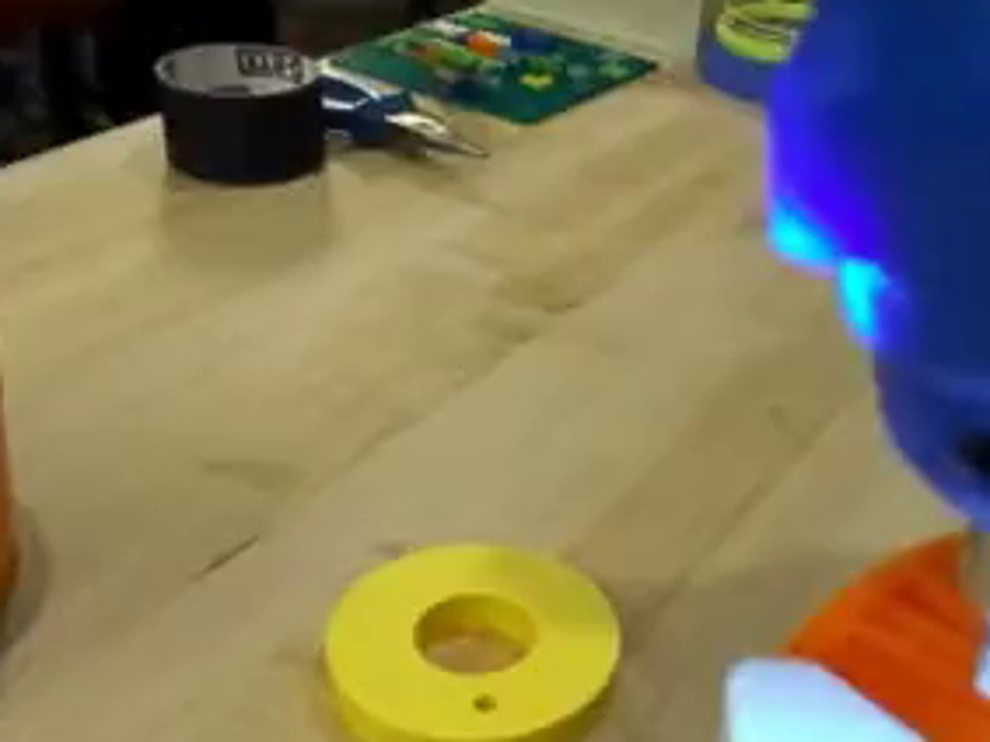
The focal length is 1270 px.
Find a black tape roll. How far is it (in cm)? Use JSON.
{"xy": [239, 89], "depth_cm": 68.0}
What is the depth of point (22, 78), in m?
3.259
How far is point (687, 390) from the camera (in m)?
0.550
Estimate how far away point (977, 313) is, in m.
0.102
